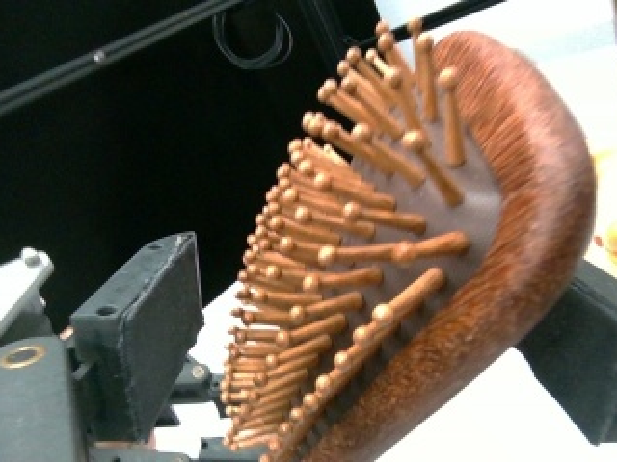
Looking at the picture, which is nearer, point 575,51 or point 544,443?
point 544,443

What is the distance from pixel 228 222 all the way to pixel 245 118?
354 mm

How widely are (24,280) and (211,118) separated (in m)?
1.269

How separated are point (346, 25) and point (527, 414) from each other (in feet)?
4.628

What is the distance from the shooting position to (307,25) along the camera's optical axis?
4.644 feet

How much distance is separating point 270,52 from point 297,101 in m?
0.182

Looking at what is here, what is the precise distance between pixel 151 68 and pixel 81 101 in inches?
8.58

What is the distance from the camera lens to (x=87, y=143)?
1.153 meters

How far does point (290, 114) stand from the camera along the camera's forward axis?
1.479 m

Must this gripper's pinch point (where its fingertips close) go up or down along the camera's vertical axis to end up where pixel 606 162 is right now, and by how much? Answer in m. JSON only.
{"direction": "up", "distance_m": 0.040}

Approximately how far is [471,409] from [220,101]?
129.0cm

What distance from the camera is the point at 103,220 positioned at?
121.3 cm

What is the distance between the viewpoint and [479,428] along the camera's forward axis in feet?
0.741

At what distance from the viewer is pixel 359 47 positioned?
4.509ft

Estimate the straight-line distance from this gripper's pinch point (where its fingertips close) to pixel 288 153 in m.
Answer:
1.420

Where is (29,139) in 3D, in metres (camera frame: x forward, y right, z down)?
(1.081, -0.723, -0.238)

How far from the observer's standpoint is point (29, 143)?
1.082 metres

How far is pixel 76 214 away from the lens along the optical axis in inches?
46.17

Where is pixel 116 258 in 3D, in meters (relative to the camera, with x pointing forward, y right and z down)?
(1.248, -0.572, 0.083)

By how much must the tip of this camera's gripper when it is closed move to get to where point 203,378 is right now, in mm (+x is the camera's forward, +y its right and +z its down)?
(79, -57, 61)

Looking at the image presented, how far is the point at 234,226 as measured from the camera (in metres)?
1.432

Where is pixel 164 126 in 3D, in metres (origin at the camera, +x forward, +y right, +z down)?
(1.266, -0.434, -0.319)

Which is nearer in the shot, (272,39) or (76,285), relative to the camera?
(76,285)

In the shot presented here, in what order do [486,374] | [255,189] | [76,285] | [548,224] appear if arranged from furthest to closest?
[255,189] > [76,285] > [486,374] > [548,224]

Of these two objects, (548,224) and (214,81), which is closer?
(548,224)

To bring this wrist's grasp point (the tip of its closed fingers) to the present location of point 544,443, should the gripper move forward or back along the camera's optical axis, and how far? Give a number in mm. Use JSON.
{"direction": "forward", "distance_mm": 93}

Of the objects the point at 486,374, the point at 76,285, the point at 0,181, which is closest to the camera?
the point at 486,374
